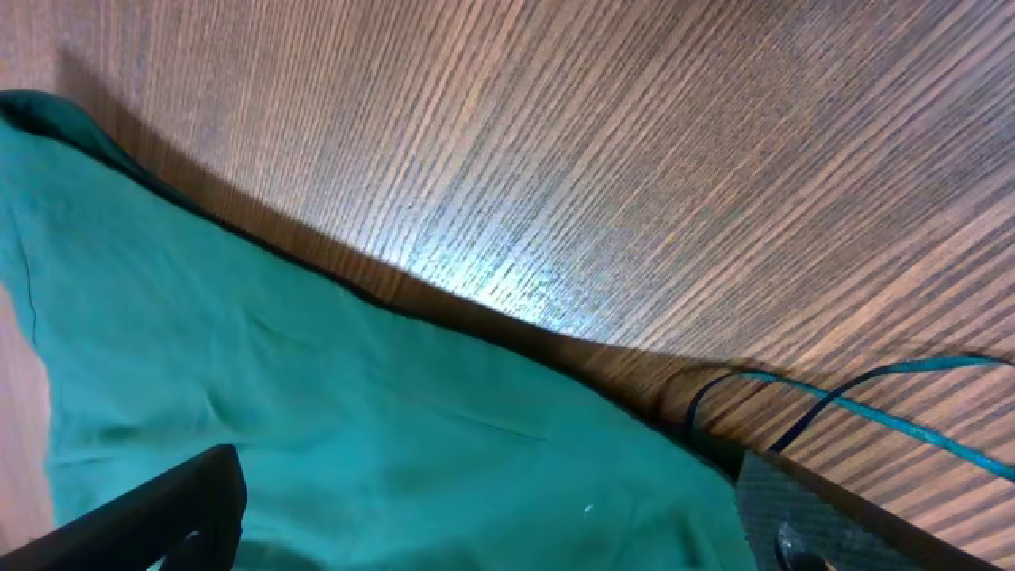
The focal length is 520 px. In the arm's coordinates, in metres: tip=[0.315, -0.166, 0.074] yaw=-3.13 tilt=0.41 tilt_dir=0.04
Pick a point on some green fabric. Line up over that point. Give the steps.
Green fabric: at (435, 457)
Spot straight below the gripper: (609, 289)
Error right in the image: about -0.069 m
Error up in the image: about -0.099 m
Image right, in the arm's axes = (cos(yaw), sin(yaw)) = (cos(-3.13), sin(-3.13)) = (-1.000, -0.012)
Image up, in the arm's axes = (-sin(yaw), cos(yaw)) = (0.012, -1.000)
Move = error right * image right + error up * image up = -0.069 * (-1.000, -0.012) + (-0.099) * (0.012, -1.000) = (0.068, 0.100) m
New position = tip + move = (0.315, -0.166) + (0.068, 0.100) = (0.383, -0.066) m
Distance to move = sqrt(0.068^2 + 0.100^2) = 0.121 m
Lined up to begin with (within 0.02 m)? 0.121 >= 0.02, so no
